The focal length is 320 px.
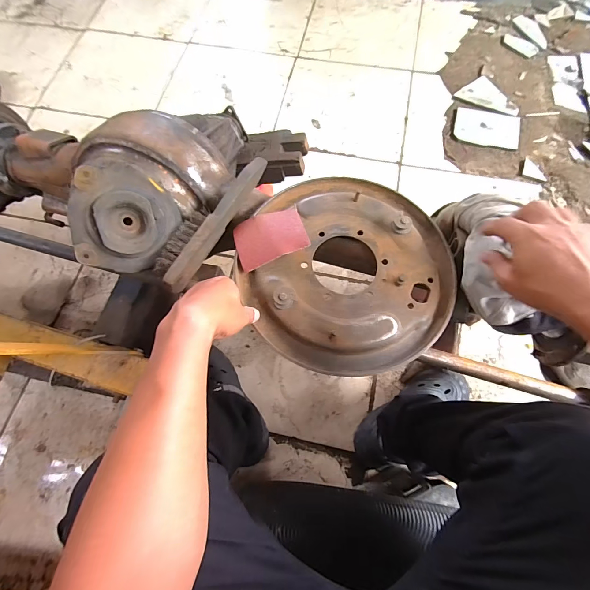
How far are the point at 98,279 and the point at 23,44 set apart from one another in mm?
985

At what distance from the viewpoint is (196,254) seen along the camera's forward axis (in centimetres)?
43.7

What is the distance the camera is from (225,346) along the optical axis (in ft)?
2.522

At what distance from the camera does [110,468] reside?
0.224 metres

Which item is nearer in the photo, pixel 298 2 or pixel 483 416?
pixel 483 416

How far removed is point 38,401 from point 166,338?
67.2 centimetres

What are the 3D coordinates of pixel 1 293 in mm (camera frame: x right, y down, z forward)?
(-767, -3, 827)

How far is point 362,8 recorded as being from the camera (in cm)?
114.6

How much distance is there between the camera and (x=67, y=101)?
1.035 meters

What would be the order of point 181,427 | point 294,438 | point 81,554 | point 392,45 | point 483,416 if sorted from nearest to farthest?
point 81,554 < point 181,427 < point 483,416 < point 294,438 < point 392,45

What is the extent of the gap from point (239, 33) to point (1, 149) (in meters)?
0.973

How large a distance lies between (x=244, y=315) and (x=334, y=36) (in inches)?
48.00

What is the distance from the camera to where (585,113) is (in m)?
0.974

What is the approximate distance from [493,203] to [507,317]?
0.504 ft

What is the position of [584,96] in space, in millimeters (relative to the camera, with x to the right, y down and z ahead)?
(921, -631, 1005)

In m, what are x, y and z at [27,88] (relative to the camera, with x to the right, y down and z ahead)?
(-0.881, -0.679, 1.040)

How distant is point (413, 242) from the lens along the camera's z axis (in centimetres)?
45.2

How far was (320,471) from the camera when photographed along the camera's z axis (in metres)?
0.672

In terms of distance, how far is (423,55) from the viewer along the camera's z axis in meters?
1.071

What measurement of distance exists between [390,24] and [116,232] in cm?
125.3

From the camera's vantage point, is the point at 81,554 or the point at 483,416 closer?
the point at 81,554

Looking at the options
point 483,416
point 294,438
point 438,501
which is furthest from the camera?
point 294,438
